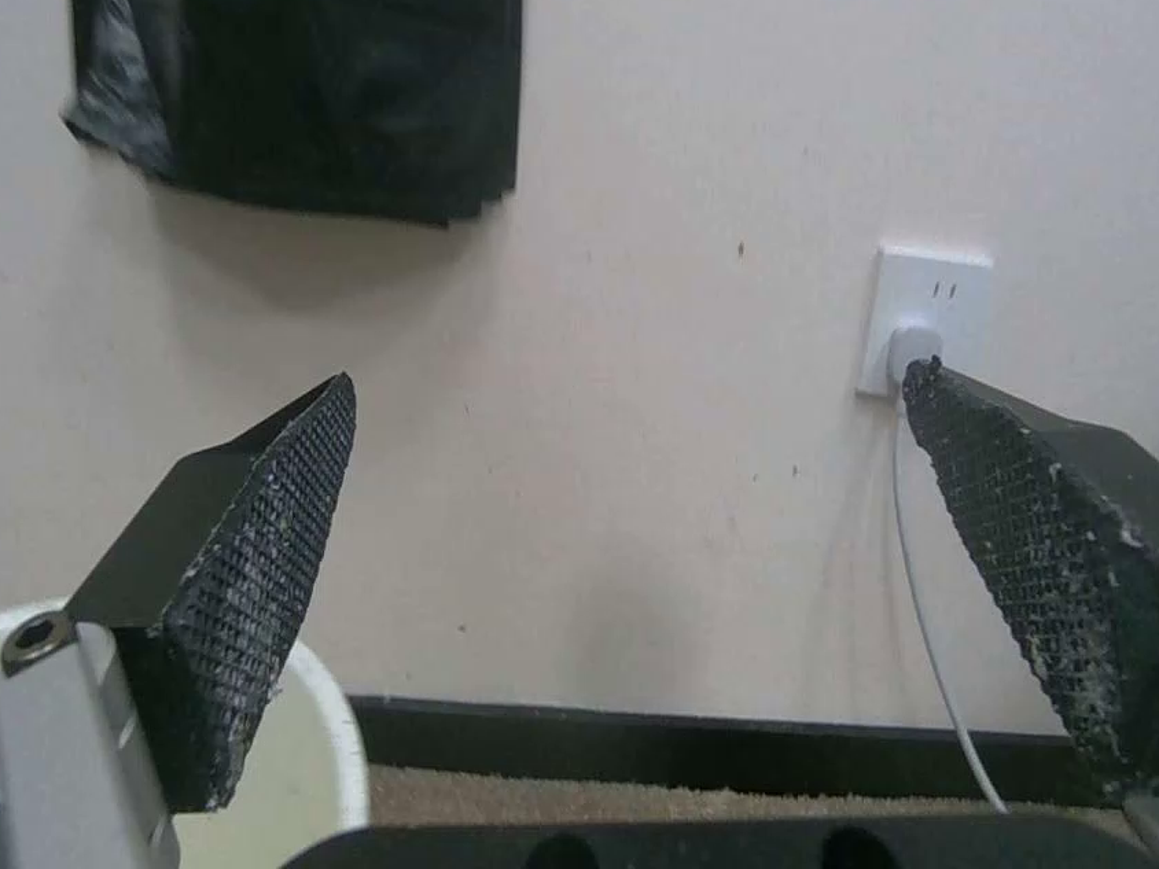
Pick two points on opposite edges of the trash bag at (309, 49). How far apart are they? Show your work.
Real span ~ 29.8 cm
Opposite edges: (74, 47), (519, 52)
Apparent span = sqrt((519 - 74)**2 + (52 - 47)**2) = 445 px
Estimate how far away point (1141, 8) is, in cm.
47.2
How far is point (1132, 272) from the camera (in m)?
0.520
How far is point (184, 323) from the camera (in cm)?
51.6
